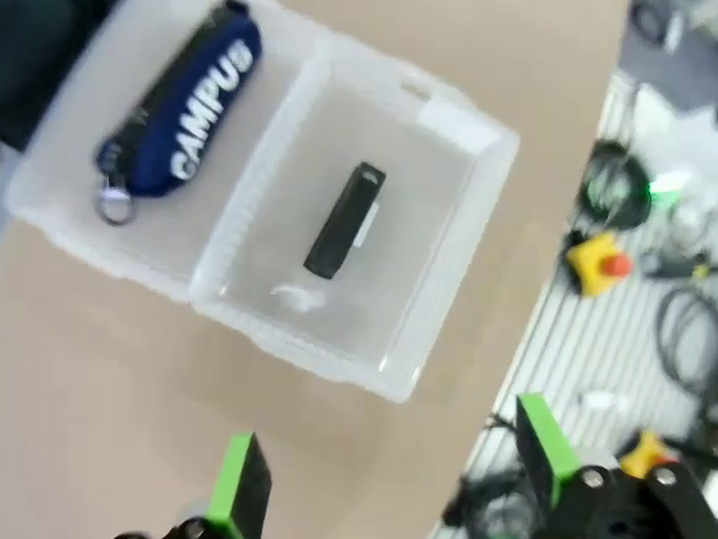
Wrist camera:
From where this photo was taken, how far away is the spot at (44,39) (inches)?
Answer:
About 16.5 inches
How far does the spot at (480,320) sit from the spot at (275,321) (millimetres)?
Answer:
About 225 millimetres
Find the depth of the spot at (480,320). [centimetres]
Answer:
About 50.7 centimetres
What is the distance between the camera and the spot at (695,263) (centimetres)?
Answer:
About 70.0 centimetres
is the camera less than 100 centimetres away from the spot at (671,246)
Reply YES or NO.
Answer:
YES
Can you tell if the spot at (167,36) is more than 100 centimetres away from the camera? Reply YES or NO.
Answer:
NO
